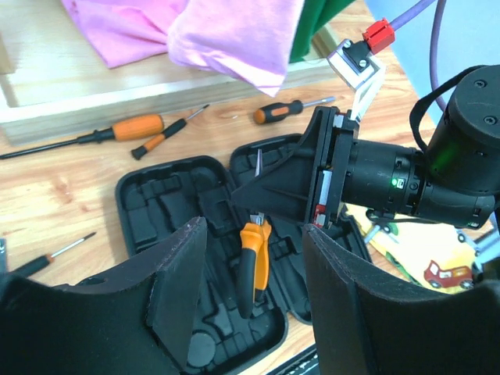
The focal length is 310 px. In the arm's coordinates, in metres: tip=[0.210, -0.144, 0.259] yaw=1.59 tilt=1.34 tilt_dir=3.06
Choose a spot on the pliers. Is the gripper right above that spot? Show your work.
Pliers: at (254, 259)
Going straight down, the gripper lands at: (170, 289)
Offset right in the image ≈ 0.056 m
Offset up in the image ≈ 0.018 m
Image right, in the arm's axes = (cos(yaw), sin(yaw)) = (cos(1.59), sin(1.59)) = (-0.019, 1.000)
Image up, in the arm's axes = (-sin(yaw), cos(yaw)) = (-1.000, -0.019)
Move = offset right * image right + offset up * image up = 0.056 * (-0.019, 1.000) + 0.018 * (-1.000, -0.019) = (-0.019, 0.056) m
Target = tip + move = (0.210, -0.144) + (-0.019, 0.056) = (0.191, -0.088) m
Length of the move = sqrt((-0.019)^2 + 0.056^2) = 0.059 m
Lined up (within 0.02 m)? 0.059 >= 0.02, so no
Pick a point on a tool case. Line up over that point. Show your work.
Tool case: at (158, 197)
Going straight down, the gripper lands at: (170, 289)
Offset right in the image ≈ -0.032 m
Offset up in the image ≈ 0.104 m
Image right, in the arm's axes = (cos(yaw), sin(yaw)) = (cos(1.59), sin(1.59)) = (-0.019, 1.000)
Image up, in the arm's axes = (-sin(yaw), cos(yaw)) = (-1.000, -0.019)
Move = offset right * image right + offset up * image up = -0.032 * (-0.019, 1.000) + 0.104 * (-1.000, -0.019) = (-0.103, -0.034) m
Target = tip + move = (0.210, -0.144) + (-0.103, -0.034) = (0.107, -0.178) m
Length of the move = sqrt((-0.103)^2 + (-0.034)^2) = 0.108 m
Lined up before moving (within 0.02 m)? 0.108 >= 0.02, so no
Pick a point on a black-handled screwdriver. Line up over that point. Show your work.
Black-handled screwdriver: at (39, 263)
Going straight down, the gripper lands at: (170, 289)
Offset right in the image ≈ -0.136 m
Offset up in the image ≈ 0.013 m
Image right, in the arm's axes = (cos(yaw), sin(yaw)) = (cos(1.59), sin(1.59)) = (-0.019, 1.000)
Image up, in the arm's axes = (-sin(yaw), cos(yaw)) = (-1.000, -0.019)
Move = offset right * image right + offset up * image up = -0.136 * (-0.019, 1.000) + 0.013 * (-1.000, -0.019) = (-0.010, -0.136) m
Target = tip + move = (0.210, -0.144) + (-0.010, -0.136) = (0.200, -0.280) m
Length of the move = sqrt((-0.010)^2 + (-0.136)^2) = 0.136 m
Lined up before moving (within 0.02 m)? 0.136 >= 0.02, so no
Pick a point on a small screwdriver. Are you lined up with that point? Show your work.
Small screwdriver: at (173, 129)
Going straight down, the gripper lands at: (170, 289)
Offset right in the image ≈ -0.029 m
Offset up in the image ≈ 0.210 m
Image right, in the arm's axes = (cos(yaw), sin(yaw)) = (cos(1.59), sin(1.59)) = (-0.019, 1.000)
Image up, in the arm's axes = (-sin(yaw), cos(yaw)) = (-1.000, -0.019)
Move = offset right * image right + offset up * image up = -0.029 * (-0.019, 1.000) + 0.210 * (-1.000, -0.019) = (-0.209, -0.033) m
Target = tip + move = (0.210, -0.144) + (-0.209, -0.033) = (0.001, -0.177) m
Length of the move = sqrt((-0.209)^2 + (-0.033)^2) = 0.212 m
Lined up (within 0.02 m)? 0.212 >= 0.02, so no
